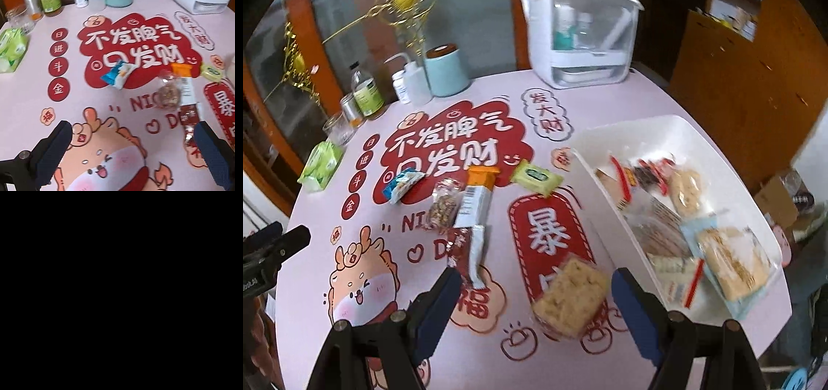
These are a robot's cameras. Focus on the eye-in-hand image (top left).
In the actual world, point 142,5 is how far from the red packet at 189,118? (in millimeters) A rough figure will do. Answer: About 459 mm.
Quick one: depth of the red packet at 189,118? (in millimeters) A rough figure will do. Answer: The depth is 277 mm.
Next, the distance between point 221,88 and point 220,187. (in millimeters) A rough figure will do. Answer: That's roughly 241 mm.
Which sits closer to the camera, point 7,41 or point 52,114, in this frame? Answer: Looks like point 52,114.
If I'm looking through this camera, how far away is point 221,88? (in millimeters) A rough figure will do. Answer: Approximately 330 mm.
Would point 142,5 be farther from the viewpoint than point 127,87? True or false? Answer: true
